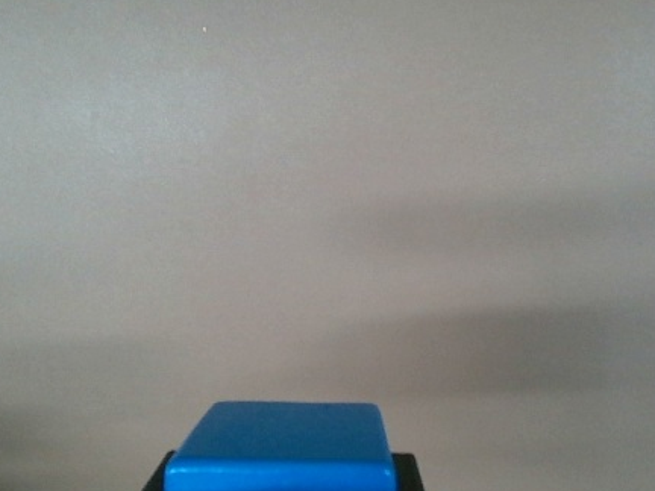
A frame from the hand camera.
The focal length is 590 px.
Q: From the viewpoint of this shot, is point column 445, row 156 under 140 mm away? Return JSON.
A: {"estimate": false}
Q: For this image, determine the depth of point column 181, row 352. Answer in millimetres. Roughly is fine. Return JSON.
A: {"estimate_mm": 370}
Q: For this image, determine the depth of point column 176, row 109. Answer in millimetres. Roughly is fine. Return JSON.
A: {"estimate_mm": 347}
